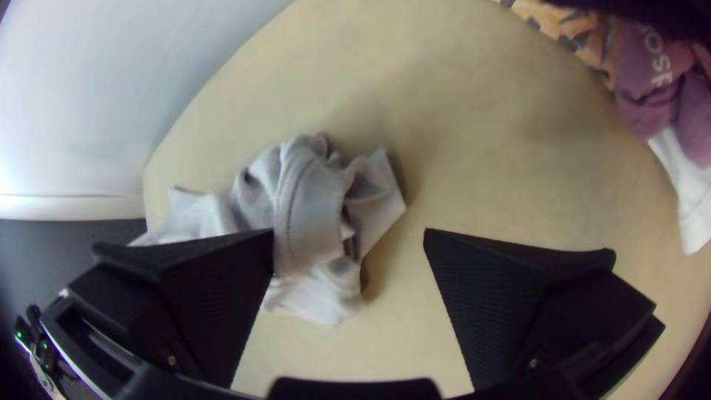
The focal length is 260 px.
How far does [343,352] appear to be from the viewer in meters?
0.21

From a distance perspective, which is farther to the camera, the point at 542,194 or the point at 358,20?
the point at 358,20

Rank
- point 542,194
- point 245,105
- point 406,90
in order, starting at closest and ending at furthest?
point 542,194 → point 406,90 → point 245,105

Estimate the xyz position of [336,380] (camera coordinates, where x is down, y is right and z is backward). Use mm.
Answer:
(244, -23, -219)

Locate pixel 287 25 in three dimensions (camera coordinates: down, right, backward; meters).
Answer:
(-0.177, -0.084, -0.269)

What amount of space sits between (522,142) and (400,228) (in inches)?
4.43

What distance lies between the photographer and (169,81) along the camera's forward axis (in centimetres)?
36.3

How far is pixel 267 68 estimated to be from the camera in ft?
0.92

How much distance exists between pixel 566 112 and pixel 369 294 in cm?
21.4

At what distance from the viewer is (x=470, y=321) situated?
0.07m

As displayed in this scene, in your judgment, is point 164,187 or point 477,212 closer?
point 477,212

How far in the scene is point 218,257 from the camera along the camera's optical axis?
62 mm

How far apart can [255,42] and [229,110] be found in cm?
10.2

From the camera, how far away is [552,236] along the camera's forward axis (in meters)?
0.13

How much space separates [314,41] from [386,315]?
0.28 metres

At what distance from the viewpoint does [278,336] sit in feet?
0.87

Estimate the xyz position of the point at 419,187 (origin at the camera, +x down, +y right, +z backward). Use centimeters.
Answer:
(1.3, 4.7, -18.6)

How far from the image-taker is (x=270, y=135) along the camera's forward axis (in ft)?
0.89

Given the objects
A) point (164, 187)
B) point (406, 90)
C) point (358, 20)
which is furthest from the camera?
point (164, 187)

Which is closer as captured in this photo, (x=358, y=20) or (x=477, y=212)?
(x=477, y=212)

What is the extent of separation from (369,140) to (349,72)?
0.07 meters

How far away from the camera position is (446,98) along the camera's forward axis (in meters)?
0.18

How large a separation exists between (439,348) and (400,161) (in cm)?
16.5
